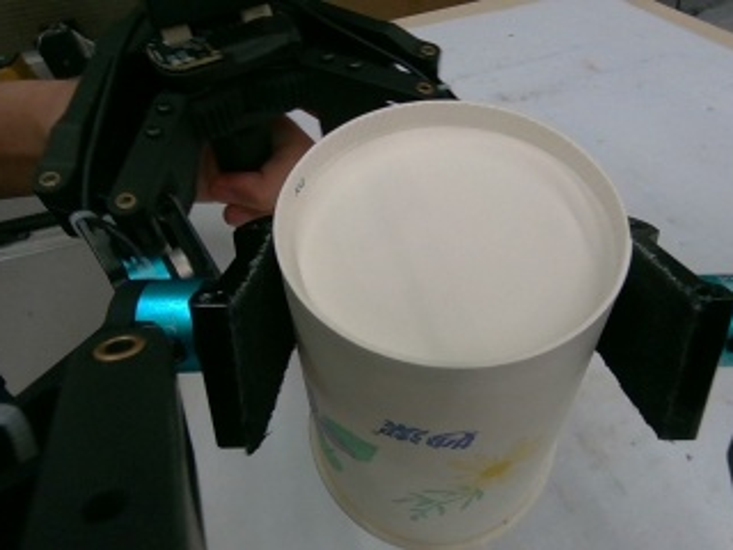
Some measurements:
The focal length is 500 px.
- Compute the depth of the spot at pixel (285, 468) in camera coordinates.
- 21.7 cm
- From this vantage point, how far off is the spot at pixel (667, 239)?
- 27.8 cm
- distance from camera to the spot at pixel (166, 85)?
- 16.2 cm
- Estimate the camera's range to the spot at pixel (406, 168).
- 9.5 cm
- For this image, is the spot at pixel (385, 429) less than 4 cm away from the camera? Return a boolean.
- false
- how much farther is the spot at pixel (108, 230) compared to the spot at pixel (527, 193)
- 4.4 cm
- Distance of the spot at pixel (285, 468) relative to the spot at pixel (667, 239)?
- 24.3 cm
